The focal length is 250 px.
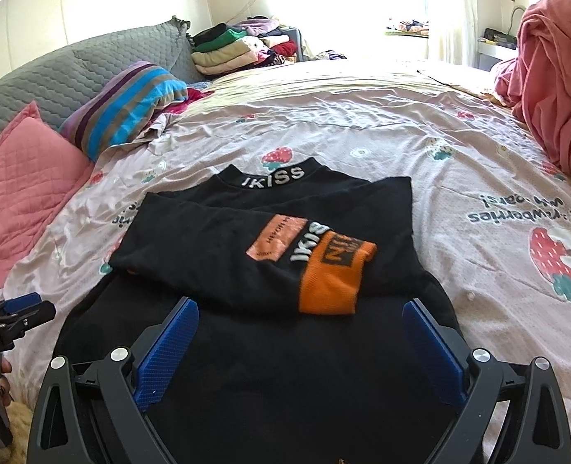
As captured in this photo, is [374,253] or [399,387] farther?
[374,253]

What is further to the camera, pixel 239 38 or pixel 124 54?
pixel 239 38

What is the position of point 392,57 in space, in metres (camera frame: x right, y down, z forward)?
(1.104, -1.853, 2.038)

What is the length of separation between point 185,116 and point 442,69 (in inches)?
51.82

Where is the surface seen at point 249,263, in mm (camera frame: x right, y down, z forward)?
(-36, 31, 251)

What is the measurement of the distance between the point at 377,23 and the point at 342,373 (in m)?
2.974

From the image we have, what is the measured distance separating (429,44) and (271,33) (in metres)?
1.635

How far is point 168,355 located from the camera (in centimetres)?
8.1

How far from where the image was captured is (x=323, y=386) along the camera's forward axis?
154 millimetres

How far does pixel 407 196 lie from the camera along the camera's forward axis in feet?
0.906

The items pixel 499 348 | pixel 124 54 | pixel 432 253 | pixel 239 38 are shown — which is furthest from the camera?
pixel 239 38

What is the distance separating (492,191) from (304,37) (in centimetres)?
267.9

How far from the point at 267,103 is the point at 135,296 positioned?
0.618 meters

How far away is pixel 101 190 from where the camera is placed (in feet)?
1.646

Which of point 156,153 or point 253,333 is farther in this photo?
point 156,153

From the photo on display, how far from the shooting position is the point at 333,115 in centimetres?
53.5

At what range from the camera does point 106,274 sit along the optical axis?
27.0 cm

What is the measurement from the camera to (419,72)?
3.098 ft

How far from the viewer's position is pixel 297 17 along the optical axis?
1957mm

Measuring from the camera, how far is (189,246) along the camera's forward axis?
0.279m

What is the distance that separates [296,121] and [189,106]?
676mm

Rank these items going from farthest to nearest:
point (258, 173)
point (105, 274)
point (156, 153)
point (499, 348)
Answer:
point (156, 153) → point (258, 173) → point (105, 274) → point (499, 348)

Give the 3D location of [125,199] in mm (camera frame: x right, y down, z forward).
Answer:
(-328, -65, 440)
